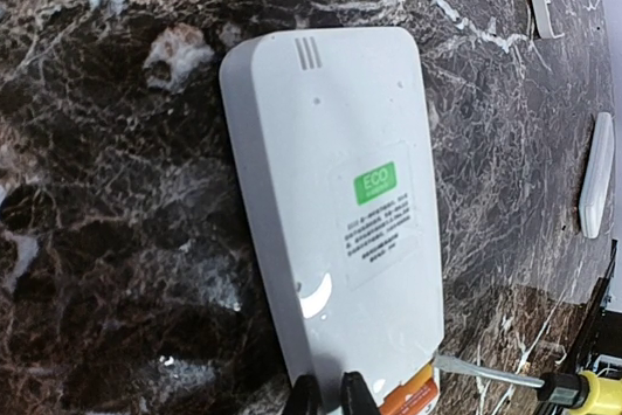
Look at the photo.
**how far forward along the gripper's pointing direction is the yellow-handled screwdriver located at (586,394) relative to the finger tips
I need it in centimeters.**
0.8 cm

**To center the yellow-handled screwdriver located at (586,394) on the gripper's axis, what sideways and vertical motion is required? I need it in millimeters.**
98 mm right, then 34 mm down

